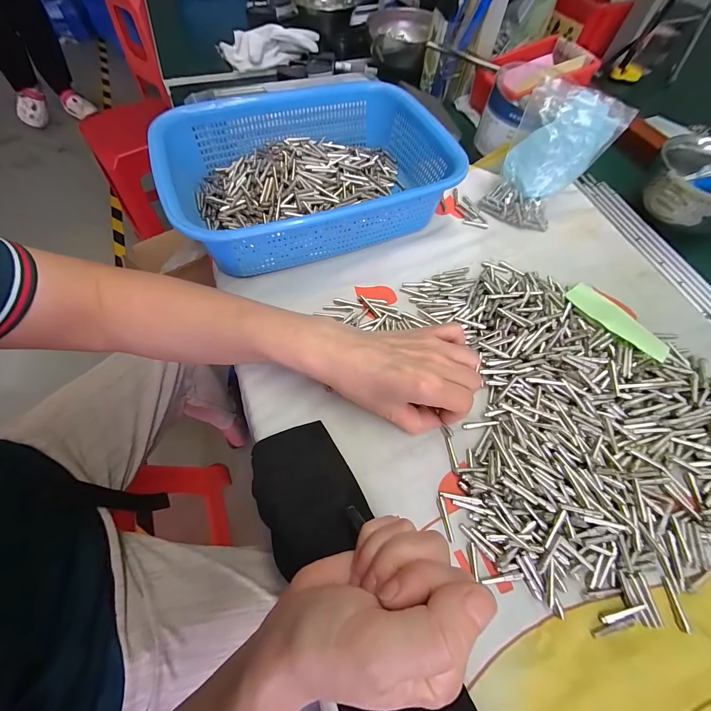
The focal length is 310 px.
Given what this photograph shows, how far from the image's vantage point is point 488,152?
386 mm

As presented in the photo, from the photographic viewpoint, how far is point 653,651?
193 millimetres

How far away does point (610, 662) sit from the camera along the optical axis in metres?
0.19

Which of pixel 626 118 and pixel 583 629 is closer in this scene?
pixel 583 629

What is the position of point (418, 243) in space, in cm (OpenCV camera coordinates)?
(7.0, -12.6, 34.6)

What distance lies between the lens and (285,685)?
13.0cm

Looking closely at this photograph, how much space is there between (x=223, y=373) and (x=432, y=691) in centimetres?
79.5

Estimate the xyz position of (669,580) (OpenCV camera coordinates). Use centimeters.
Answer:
(21.4, 15.3, 21.1)

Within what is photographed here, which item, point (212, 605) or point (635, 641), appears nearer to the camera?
point (635, 641)

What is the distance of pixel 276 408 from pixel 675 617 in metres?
0.30

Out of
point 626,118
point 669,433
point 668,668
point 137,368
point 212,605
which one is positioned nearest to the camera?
point 668,668

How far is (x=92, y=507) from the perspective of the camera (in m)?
0.36

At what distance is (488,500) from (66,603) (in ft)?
1.33

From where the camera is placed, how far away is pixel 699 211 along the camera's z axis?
33.8 cm

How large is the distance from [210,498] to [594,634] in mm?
745

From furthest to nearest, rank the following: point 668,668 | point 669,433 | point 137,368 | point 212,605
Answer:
point 137,368 > point 212,605 > point 669,433 > point 668,668

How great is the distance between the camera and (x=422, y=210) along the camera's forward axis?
12.82 inches

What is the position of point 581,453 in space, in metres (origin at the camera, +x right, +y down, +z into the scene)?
(0.173, 0.075, 0.237)

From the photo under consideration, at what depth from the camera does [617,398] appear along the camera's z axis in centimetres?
26.3

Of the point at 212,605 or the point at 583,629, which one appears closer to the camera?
the point at 583,629

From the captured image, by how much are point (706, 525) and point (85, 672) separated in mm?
521

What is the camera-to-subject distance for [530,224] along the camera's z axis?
363 millimetres

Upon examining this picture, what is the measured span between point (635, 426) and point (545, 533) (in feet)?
0.41
